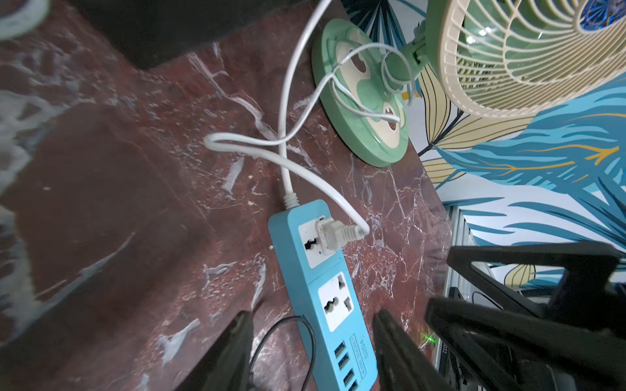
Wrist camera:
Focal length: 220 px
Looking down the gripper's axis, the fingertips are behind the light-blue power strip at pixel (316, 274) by 0.068 m.
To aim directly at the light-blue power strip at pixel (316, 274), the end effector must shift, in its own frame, down.
